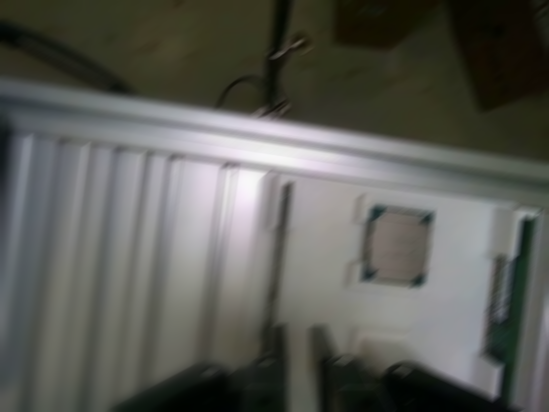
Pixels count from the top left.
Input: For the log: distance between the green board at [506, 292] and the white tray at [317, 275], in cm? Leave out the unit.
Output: 13.2
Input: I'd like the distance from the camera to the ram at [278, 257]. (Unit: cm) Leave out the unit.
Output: 22.6
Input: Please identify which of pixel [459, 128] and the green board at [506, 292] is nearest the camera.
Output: green board at [506, 292]
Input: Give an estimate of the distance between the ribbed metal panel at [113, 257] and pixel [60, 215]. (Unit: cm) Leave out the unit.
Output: 4.7
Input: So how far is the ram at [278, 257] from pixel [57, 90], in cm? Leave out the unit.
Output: 19.4
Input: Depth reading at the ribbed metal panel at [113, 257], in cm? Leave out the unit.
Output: 23.8
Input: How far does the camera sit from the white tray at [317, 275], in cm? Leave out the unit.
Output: 24.0
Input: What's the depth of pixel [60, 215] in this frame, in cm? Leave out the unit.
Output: 23.6
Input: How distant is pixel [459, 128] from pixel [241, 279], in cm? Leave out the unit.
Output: 114.6
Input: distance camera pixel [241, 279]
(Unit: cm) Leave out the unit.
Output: 24.3
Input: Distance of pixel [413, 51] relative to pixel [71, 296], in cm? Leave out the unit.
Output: 123.7
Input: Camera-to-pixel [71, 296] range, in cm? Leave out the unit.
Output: 23.7
